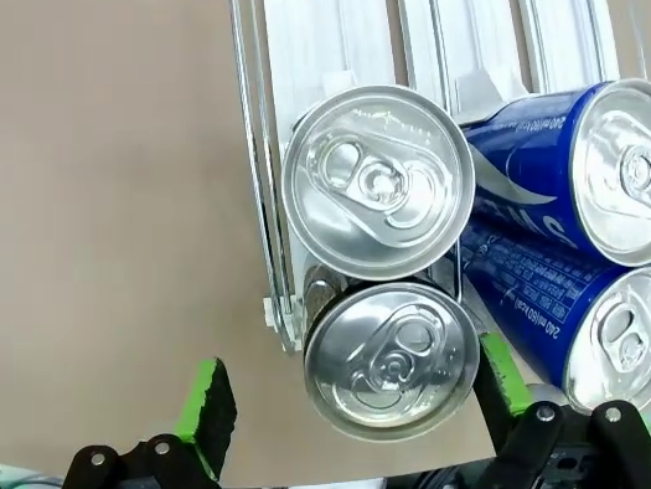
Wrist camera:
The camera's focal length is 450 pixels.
Of the spot at (x=107, y=174) and the spot at (x=412, y=289), the one sitting further away is the spot at (x=107, y=174).
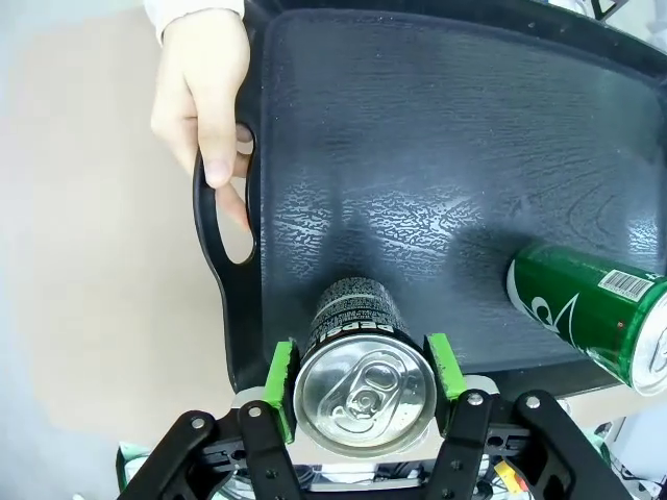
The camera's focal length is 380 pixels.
Of the spot at (x=463, y=266) and the spot at (x=39, y=303), the one sitting further away is the spot at (x=39, y=303).
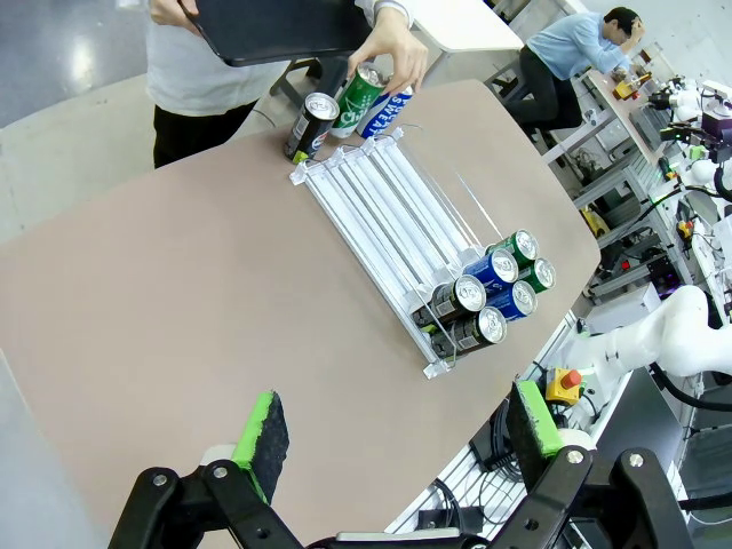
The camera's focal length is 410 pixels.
Of the spot at (x=174, y=444) and the spot at (x=724, y=249), the one sitting further away is the spot at (x=724, y=249).
